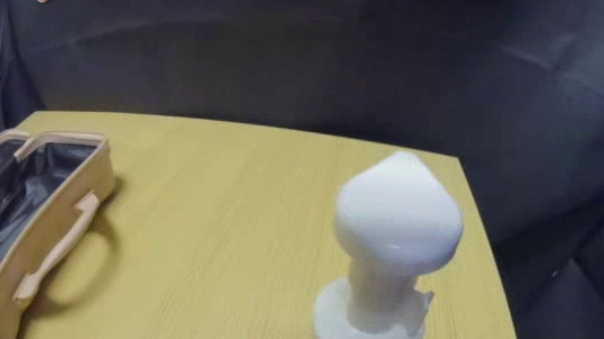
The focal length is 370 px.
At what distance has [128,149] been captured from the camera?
535 millimetres

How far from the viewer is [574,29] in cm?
46.2

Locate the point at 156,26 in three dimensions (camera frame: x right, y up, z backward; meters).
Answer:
(-0.266, 0.301, -0.594)

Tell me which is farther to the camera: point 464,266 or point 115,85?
point 115,85

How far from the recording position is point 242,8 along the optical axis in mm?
567

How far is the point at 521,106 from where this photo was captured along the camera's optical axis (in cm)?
56.1

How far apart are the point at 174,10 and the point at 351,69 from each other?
1.097 feet

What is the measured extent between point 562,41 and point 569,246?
56.6 centimetres

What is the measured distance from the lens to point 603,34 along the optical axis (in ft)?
1.46

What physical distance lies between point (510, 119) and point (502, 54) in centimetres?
13.4

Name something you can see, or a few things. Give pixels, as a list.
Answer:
- suitcase (24, 223)

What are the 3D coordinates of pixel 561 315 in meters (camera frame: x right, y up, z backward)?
(0.638, -0.389, -0.686)

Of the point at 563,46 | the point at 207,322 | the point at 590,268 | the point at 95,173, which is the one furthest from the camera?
the point at 590,268

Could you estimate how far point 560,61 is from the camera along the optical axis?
49.9cm

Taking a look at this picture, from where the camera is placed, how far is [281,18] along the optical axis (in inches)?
22.41

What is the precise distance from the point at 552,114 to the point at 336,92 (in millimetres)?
388

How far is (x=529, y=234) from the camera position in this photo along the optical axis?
28.10 inches

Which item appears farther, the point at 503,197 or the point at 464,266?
the point at 503,197
